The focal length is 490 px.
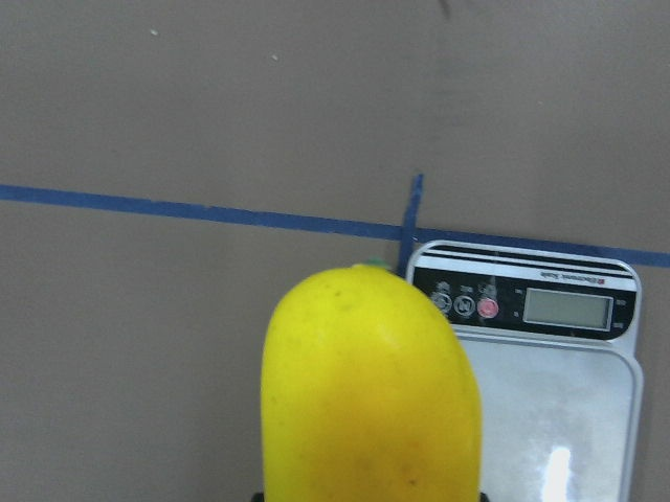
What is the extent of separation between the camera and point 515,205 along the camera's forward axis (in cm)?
32.4

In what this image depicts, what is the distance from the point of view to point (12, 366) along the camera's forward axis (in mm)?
314

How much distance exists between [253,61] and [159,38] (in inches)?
2.46

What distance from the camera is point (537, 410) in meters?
0.311

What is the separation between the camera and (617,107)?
1.071 ft

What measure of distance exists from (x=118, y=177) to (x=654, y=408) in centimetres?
38.6

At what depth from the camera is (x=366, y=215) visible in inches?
12.64

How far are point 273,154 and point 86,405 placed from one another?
0.204m

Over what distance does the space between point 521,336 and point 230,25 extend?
0.898ft

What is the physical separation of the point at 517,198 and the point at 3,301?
1.123 feet

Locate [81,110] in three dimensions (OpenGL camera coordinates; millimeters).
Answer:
(-164, 93, -314)

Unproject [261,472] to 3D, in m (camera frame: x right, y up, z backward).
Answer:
(-0.049, -0.144, -0.321)

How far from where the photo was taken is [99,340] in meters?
0.315

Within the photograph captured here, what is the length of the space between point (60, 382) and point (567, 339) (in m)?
0.326

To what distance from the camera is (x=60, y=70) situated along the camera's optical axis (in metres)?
0.314

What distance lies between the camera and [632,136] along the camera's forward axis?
0.327m

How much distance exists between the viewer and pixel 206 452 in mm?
319

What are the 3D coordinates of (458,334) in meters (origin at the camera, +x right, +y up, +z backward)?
(0.076, -0.050, -0.304)
